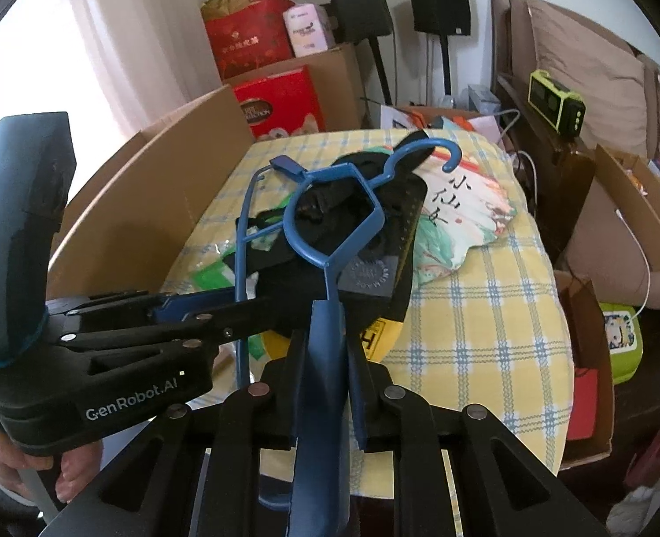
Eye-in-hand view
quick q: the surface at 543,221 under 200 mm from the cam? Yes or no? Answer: No.
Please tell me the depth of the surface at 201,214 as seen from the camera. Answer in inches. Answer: 11.7 in.
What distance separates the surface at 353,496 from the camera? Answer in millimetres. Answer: 110 mm.
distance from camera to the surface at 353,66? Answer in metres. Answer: 0.650 m.
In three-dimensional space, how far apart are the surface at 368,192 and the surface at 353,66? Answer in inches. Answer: 28.9 in.
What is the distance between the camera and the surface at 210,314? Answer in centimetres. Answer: 11.1 cm.
